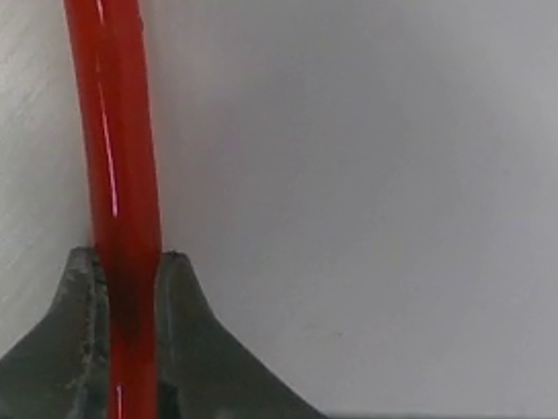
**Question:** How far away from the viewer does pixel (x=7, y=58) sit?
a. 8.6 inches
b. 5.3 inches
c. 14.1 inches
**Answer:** b

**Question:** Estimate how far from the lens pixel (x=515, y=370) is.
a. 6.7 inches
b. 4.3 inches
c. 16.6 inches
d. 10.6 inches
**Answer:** a

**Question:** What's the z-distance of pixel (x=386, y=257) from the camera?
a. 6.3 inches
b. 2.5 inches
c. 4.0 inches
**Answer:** a

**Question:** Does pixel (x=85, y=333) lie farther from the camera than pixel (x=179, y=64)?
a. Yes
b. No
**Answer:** b

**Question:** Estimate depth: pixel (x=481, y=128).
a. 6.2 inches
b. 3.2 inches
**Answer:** a

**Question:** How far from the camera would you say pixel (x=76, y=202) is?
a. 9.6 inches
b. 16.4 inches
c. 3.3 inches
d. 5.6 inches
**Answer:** d

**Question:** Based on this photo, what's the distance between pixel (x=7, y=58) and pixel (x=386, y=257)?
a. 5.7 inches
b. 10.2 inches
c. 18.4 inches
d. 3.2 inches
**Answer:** d

